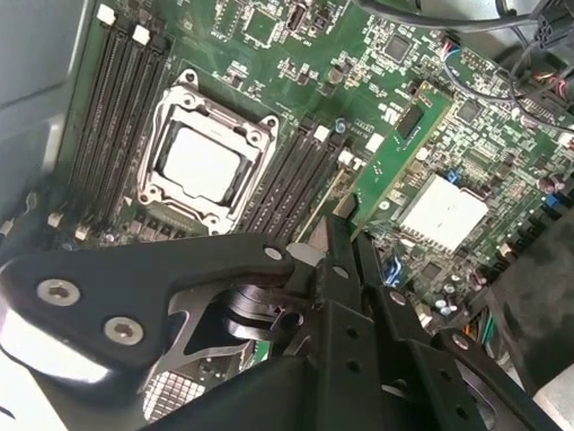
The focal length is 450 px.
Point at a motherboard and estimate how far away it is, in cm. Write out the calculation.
Position in the image: (226, 116)
Edge pixels: (74, 98), (562, 190)
Size in the image = sqrt((562 - 74)^2 + (190 - 98)^2) = 497 px
True size: about 32.4 cm
Depth = focal length * true size / size in the image = 450 * 32.4 / 497 = 29.3 cm
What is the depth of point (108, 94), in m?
0.278
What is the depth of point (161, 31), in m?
0.259
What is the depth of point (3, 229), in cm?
28.9
